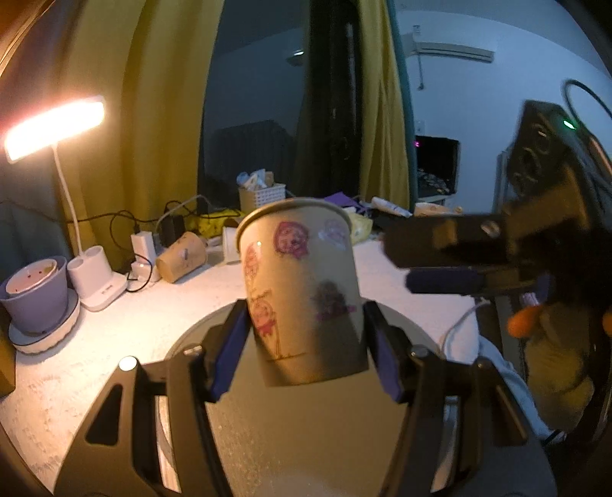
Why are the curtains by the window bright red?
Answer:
They aren't red; they're yellow.
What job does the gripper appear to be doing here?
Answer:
It seems to be picking up or moving a paper cup above a round plate.
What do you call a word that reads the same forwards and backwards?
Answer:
A palindrome
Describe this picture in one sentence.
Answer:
A black gripper holds a patterned paper cup over a table with a lit lamp, a potted container and assorted clutter, in front of a window with yellow curtains.
Between pixel x=347, y=76 and pixel x=244, y=412, which is further from where the shot was taken?
Answer:
Pixel x=347, y=76, by depth.
How far is pixel x=445, y=162 from where the picture was taken?
Answer:
Roughly 155.5 centimeters.
Along the viewing direction, how far away is the round grey metal plate at x=306, y=440?
Answer:
Its depth is about 14.3 centimeters.
